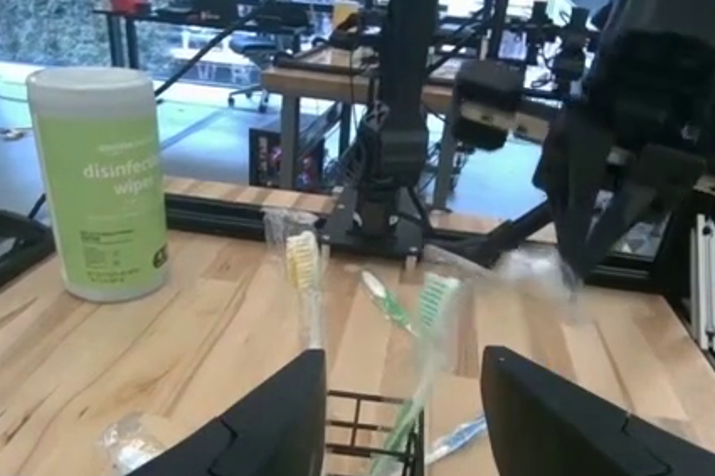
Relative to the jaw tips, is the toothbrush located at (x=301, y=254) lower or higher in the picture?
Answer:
higher
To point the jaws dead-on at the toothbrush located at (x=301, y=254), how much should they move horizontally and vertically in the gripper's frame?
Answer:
41 mm to the left / 32 mm down
